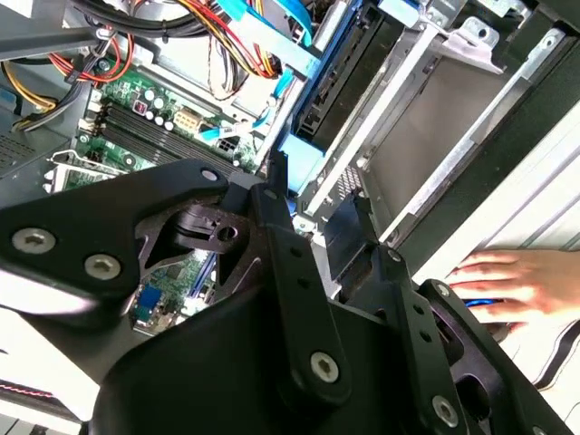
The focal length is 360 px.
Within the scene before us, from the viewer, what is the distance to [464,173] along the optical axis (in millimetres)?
165

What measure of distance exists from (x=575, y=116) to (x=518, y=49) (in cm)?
23.9

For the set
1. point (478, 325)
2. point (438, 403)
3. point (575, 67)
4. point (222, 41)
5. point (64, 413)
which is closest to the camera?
point (438, 403)

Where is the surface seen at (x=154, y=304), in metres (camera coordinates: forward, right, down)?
(0.413, -0.155, 0.102)

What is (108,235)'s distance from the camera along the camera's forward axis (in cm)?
7.1

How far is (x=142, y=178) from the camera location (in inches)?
3.61

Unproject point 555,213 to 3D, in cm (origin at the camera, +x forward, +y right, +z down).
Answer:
(36.4, 27.4, -0.2)

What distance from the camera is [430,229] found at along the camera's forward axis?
18.0 cm

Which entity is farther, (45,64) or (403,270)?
(45,64)

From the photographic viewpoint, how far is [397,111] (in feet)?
1.046

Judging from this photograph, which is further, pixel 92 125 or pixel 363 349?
pixel 92 125

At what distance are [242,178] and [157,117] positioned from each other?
0.220 metres

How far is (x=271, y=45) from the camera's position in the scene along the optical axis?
138 millimetres

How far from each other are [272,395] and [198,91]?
0.294 meters

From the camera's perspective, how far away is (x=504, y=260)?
376mm

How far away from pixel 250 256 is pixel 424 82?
0.266 metres

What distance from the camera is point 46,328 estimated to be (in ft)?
0.201

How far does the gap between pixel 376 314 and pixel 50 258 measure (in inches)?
3.12

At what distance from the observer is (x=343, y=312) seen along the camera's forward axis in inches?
3.52

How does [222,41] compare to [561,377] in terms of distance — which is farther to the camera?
[561,377]

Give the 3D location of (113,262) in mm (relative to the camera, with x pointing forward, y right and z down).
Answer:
(67, -33, 9)

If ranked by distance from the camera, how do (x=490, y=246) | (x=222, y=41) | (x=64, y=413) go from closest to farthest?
(x=222, y=41) → (x=64, y=413) → (x=490, y=246)

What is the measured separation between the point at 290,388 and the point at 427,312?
5.0 centimetres
